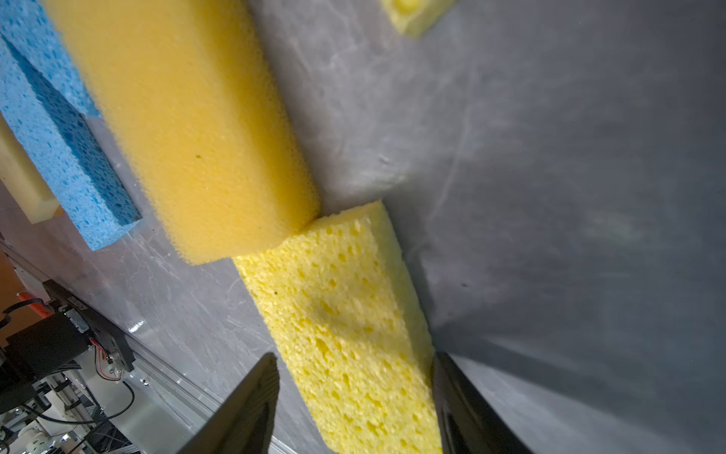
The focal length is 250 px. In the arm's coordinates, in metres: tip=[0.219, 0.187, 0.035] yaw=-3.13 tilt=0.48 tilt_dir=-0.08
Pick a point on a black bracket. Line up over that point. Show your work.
Black bracket: pixel (90, 314)
Going straight down, the gripper lands at: (358, 352)
Error right in the picture ≈ -0.395 m
Error up in the picture ≈ -0.160 m (measured parallel to the ground, though from here the point appears above the landing spot)
Picture right, in the arm's axes = (cos(yaw), sin(yaw)) = (cos(-3.13), sin(-3.13)) = (-1.000, -0.012)
Picture up, in the arm's axes = (-sin(yaw), cos(yaw)) = (0.012, -1.000)
Move = error right × picture right + error up × picture up = -0.395 × (-1.000, -0.012) + (-0.160) × (0.012, -1.000) = (0.393, 0.165) m
Goal = tip + move = (0.219, 0.187) + (0.393, 0.165) = (0.612, 0.352) m
Length of the move = √(0.393² + 0.165²) = 0.426 m
Lined up to begin with (within 0.02 m)? 0.426 ≥ 0.02, so no
